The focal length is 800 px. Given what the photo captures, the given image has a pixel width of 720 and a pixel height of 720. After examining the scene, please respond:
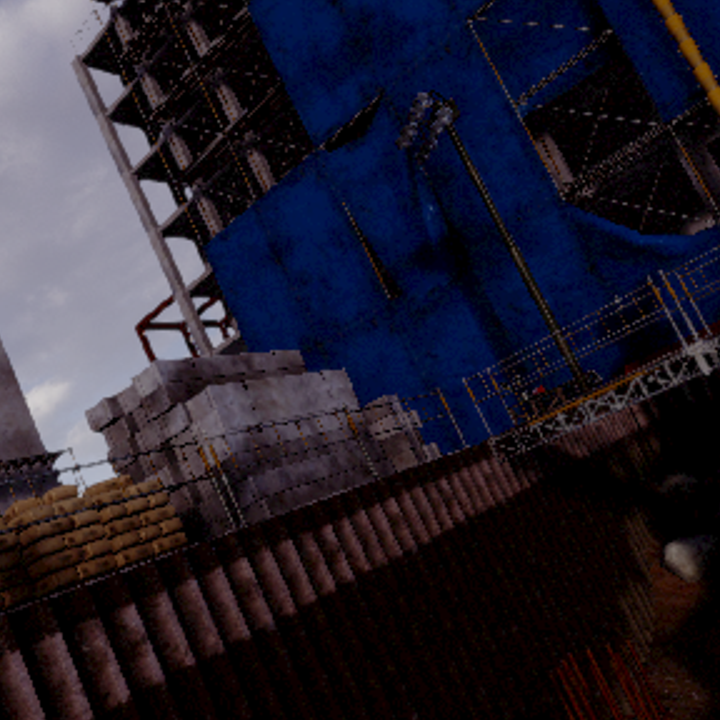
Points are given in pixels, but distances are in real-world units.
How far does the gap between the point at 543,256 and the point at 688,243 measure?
5.02 m

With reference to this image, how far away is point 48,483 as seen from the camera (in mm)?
36290

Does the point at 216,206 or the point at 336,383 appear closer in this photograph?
the point at 336,383

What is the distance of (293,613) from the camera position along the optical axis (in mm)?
9901

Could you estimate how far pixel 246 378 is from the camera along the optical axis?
45.6ft

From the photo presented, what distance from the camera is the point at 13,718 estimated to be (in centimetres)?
640

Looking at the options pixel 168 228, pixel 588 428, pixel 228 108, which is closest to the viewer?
pixel 588 428

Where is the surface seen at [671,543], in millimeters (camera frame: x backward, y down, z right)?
(-21238, 4692, 7539)

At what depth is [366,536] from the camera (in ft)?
39.9

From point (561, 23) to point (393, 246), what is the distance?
10005mm

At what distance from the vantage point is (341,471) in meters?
13.6

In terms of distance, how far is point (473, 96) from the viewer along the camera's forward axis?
35202 mm

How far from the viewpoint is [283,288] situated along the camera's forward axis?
40.0m

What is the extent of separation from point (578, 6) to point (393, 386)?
626 inches

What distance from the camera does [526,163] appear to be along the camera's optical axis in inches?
1351

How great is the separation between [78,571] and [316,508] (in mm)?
3745

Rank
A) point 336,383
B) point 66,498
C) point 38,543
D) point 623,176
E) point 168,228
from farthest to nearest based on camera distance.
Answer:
point 168,228
point 623,176
point 336,383
point 66,498
point 38,543

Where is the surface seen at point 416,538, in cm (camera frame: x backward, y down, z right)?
(-1337, 299, 89)

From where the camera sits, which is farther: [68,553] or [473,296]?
[473,296]

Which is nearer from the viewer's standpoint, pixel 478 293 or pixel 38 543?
pixel 38 543

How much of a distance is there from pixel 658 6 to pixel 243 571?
2849 centimetres

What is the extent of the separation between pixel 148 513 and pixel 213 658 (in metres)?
2.45

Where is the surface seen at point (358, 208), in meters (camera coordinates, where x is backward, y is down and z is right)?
(-37.61, -6.57, -0.32)
